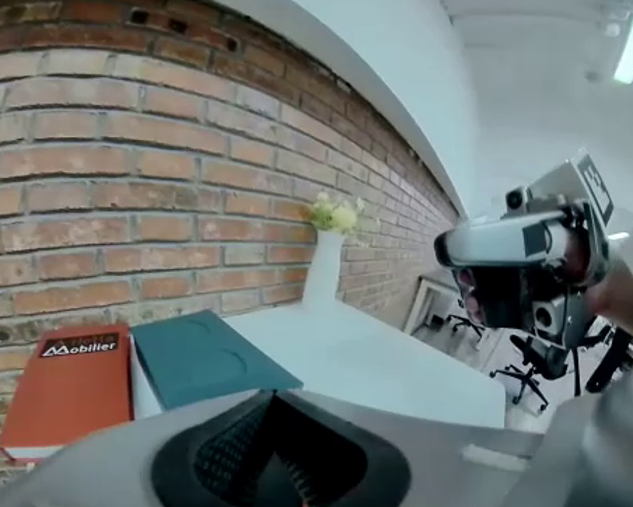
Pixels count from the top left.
Given the spot at pixel (157, 109) and the spot at pixel (315, 123), return the one closer to the camera. The spot at pixel (157, 109).
quick check: the spot at pixel (154, 292) or the spot at pixel (98, 228) closer to cam? The spot at pixel (98, 228).
Which is further into the scene, the spot at pixel (200, 248) or the spot at pixel (289, 168)? The spot at pixel (289, 168).
how far is it the spot at pixel (188, 227) to the spot at pixel (154, 292)
Use millimetres. 150 mm.
what is distance of the spot at pixel (188, 227) to the camera
Use millimetres. 372 mm.
What's the length of the vector from the spot at pixel (200, 248) to the spot at pixel (315, 123) (millimetres)? 458 mm.
How far is the spot at pixel (289, 168) located from the spot at pixel (98, 228) (millimetres)? 444 mm.
